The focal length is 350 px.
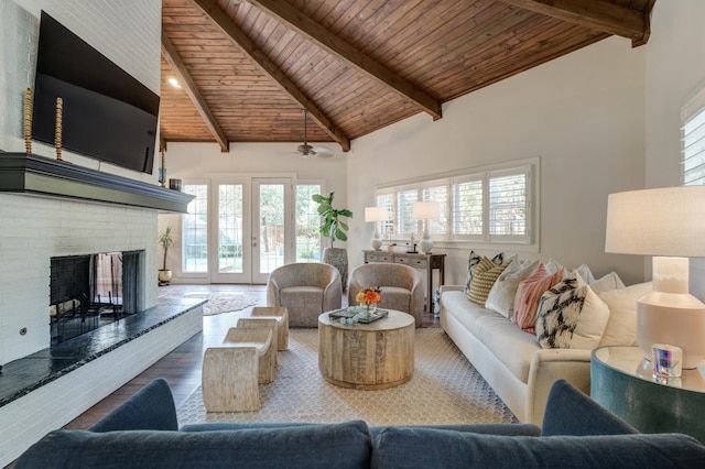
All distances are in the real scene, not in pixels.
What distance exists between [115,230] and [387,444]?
125 inches

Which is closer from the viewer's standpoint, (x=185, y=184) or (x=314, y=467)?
(x=314, y=467)

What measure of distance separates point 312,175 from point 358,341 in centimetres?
543

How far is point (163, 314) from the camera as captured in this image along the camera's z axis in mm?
3385

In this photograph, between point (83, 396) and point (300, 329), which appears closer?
point (83, 396)

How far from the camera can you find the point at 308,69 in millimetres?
5410

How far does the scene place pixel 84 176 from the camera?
236 centimetres

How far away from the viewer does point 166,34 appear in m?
4.98

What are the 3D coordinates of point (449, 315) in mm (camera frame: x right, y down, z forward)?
(1002, 832, 3646)

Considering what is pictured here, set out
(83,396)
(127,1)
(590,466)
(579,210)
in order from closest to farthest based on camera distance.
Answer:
(590,466) < (83,396) < (127,1) < (579,210)

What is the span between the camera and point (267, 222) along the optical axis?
7.55 meters

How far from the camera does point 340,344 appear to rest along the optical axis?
2654mm

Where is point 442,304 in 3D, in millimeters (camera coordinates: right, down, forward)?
(996, 776, 3938)

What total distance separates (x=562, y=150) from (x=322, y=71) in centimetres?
349

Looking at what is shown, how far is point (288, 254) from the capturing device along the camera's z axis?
7.54 m

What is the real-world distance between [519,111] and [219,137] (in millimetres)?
5503

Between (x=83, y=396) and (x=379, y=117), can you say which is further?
(x=379, y=117)

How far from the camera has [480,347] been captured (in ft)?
8.98

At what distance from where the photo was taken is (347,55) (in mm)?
4453

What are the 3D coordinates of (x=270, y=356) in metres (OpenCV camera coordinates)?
(-0.64, 0.95, 2.76)

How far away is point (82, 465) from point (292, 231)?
6.93 meters

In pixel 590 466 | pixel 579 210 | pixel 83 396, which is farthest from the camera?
pixel 579 210

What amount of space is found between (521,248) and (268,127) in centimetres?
520
